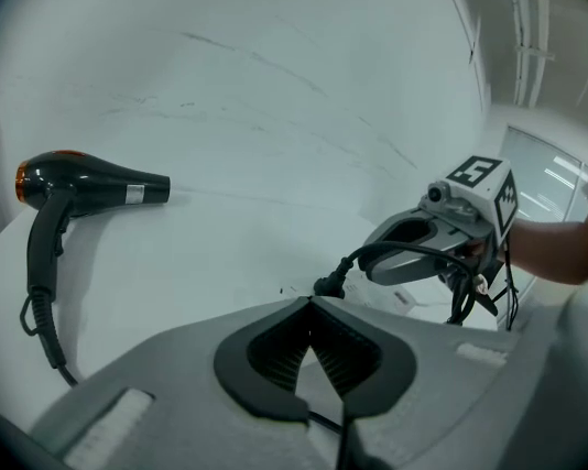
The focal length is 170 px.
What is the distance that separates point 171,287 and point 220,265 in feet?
0.21

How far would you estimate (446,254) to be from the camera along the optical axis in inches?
4.29

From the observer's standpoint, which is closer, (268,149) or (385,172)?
(268,149)

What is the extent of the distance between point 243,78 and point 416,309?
53.2cm

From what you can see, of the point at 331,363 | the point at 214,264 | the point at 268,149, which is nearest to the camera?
the point at 331,363

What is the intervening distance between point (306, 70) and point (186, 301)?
1.521 feet

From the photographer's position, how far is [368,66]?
0.30 m

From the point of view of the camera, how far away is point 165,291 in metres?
0.14

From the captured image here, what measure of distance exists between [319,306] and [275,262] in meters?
0.15

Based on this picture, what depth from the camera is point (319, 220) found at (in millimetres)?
433

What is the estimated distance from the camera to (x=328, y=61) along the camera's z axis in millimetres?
265

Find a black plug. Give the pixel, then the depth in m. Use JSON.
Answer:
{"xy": [329, 286], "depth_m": 0.163}

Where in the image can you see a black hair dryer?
[85, 181]

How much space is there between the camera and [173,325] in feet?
0.40

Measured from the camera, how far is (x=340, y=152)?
43.9 centimetres

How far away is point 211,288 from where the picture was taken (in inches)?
6.60

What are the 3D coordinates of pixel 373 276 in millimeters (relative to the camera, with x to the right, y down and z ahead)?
(74, 41, 144)

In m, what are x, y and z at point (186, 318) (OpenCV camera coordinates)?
(-0.096, 0.076, 0.131)

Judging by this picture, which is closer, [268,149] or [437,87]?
[268,149]
